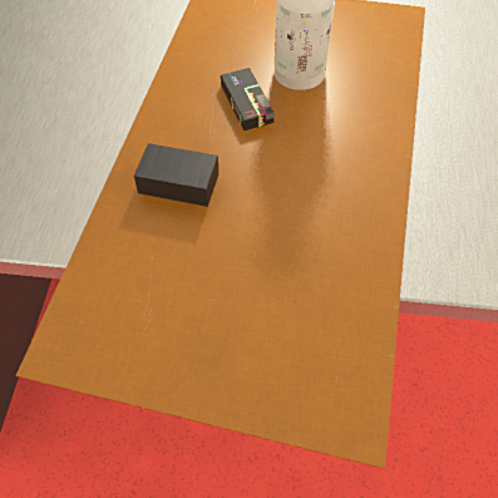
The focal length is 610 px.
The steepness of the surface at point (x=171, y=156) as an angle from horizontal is 0 degrees.
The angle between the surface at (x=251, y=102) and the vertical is 90 degrees.
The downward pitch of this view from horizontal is 58 degrees.
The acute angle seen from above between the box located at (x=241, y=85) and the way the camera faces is 21 degrees.
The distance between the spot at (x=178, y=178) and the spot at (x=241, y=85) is 15.8 centimetres.
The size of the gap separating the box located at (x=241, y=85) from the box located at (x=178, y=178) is 6.6 centimetres.
